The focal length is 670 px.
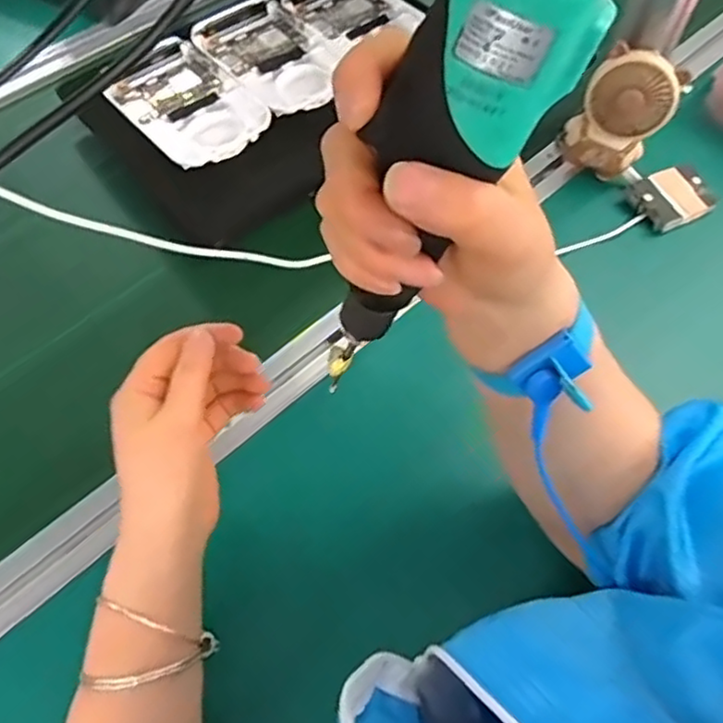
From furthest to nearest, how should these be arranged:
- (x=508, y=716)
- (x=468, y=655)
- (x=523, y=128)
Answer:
1. (x=468, y=655)
2. (x=508, y=716)
3. (x=523, y=128)

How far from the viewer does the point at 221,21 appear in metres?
0.61

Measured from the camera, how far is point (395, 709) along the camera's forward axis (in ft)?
1.11

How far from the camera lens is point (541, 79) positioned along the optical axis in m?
0.18

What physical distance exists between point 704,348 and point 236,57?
492mm

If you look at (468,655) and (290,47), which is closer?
(468,655)

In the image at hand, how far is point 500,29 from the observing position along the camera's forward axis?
0.544 feet

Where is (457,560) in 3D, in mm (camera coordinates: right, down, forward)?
(63, 131, 459)

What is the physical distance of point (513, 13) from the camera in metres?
0.16

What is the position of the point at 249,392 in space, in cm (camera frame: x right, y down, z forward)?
(-7.1, 1.9, 41.9)

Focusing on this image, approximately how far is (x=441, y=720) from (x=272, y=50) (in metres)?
0.55

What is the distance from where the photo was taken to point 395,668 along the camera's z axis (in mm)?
343

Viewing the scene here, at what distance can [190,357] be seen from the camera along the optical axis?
382 millimetres

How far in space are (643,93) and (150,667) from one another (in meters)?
0.52

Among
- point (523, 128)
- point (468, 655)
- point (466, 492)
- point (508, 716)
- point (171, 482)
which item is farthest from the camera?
point (466, 492)

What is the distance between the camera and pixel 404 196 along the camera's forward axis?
0.645 ft

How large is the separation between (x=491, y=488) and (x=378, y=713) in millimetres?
169

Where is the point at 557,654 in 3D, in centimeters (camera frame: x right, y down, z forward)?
(8.8, 13.1, 31.6)

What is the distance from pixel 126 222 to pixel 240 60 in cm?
18.5

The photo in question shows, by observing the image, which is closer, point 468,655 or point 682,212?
point 468,655

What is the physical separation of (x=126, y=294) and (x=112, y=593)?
1.513ft

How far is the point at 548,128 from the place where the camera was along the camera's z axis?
0.64m

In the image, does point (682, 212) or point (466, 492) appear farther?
point (682, 212)
